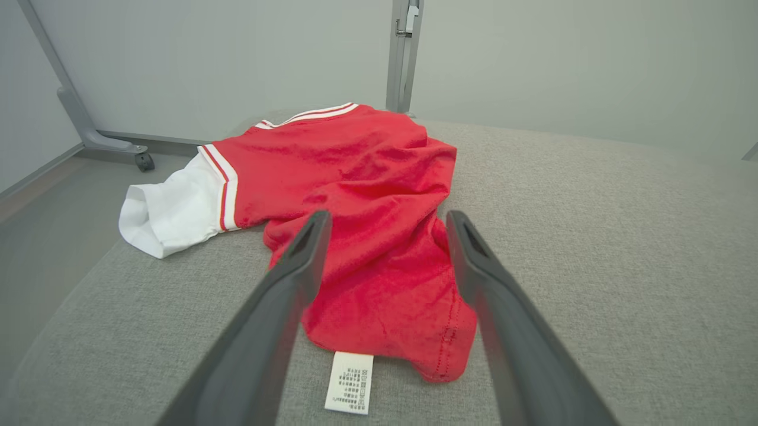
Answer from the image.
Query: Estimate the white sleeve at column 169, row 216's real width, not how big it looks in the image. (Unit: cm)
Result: Best guess: 9.9 cm.
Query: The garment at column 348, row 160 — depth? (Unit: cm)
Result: That's 28.7 cm.
